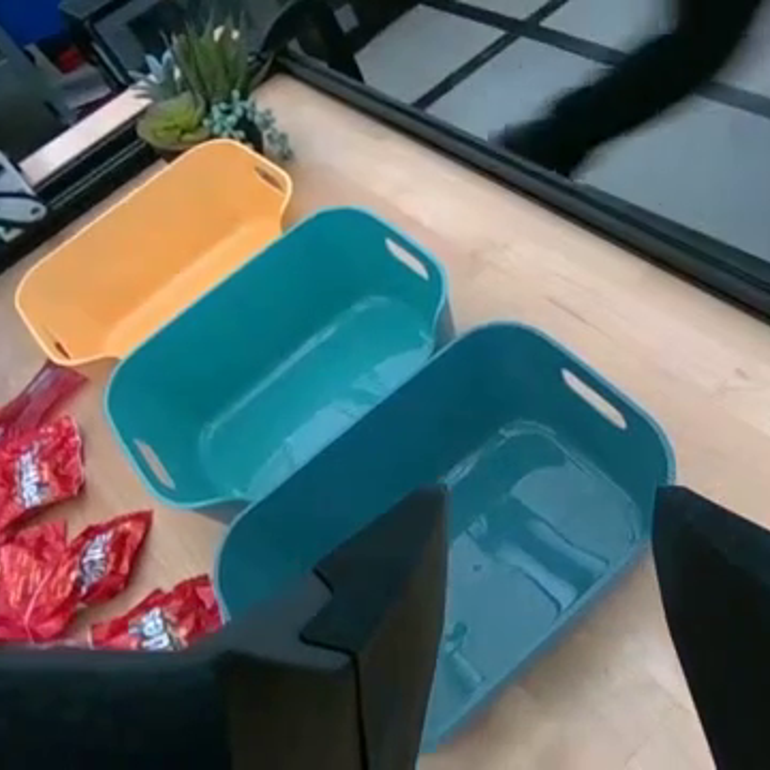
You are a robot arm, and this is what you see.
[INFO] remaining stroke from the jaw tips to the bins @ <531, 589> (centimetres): 20.7
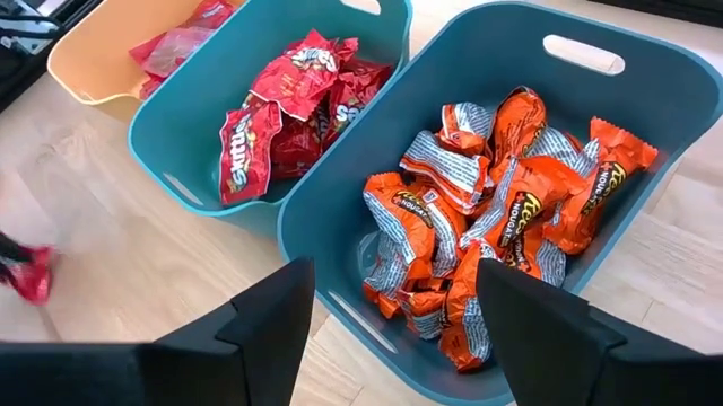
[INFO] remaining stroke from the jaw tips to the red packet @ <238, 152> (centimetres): 16.9
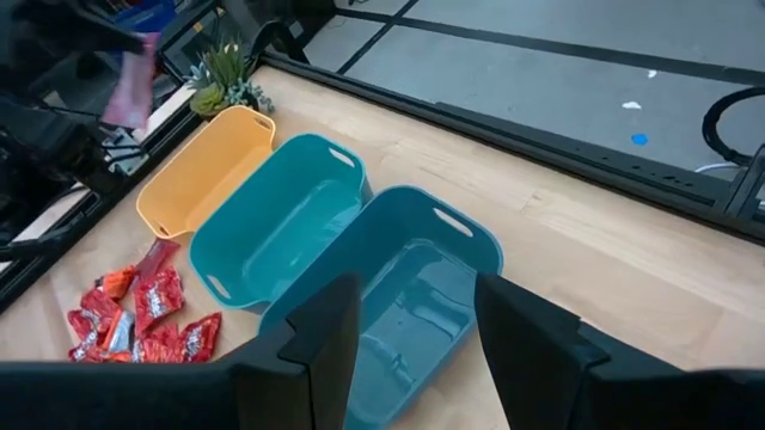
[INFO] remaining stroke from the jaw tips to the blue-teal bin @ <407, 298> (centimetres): 24.0
